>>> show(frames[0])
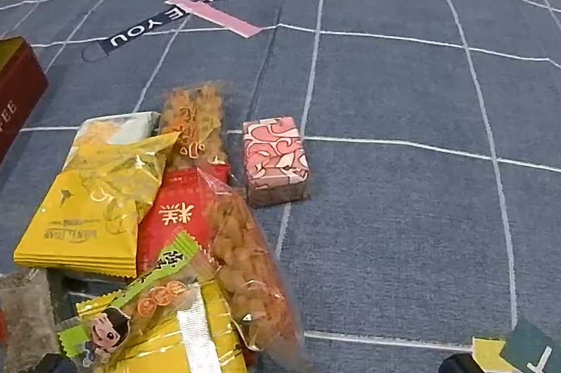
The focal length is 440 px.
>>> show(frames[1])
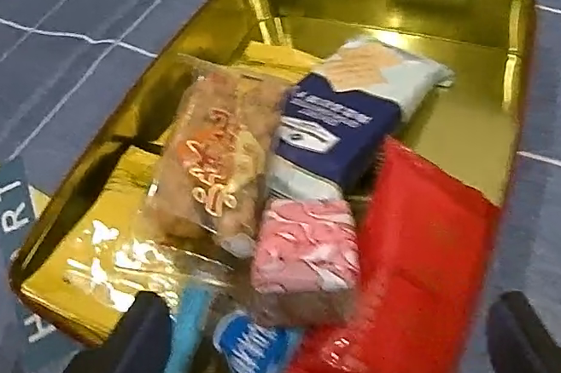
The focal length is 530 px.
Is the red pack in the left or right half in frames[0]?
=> left
